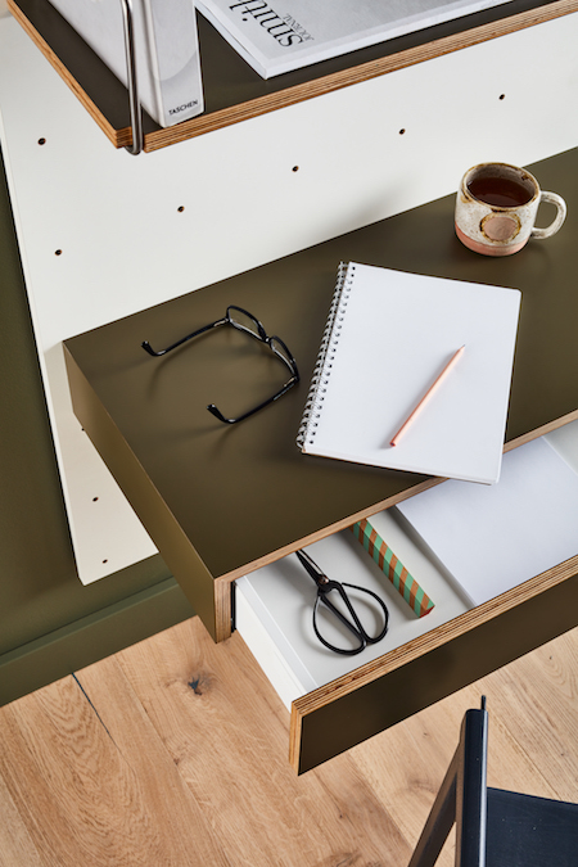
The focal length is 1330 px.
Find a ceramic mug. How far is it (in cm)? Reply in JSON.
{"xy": [502, 210], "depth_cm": 150.1}
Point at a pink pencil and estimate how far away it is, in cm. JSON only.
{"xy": [427, 396], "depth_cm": 139.2}
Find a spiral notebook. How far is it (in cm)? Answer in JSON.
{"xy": [405, 365], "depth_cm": 142.7}
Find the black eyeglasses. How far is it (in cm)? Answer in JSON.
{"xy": [253, 332], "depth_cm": 147.5}
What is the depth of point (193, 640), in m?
1.99
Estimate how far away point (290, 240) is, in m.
1.54
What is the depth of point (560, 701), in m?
1.91
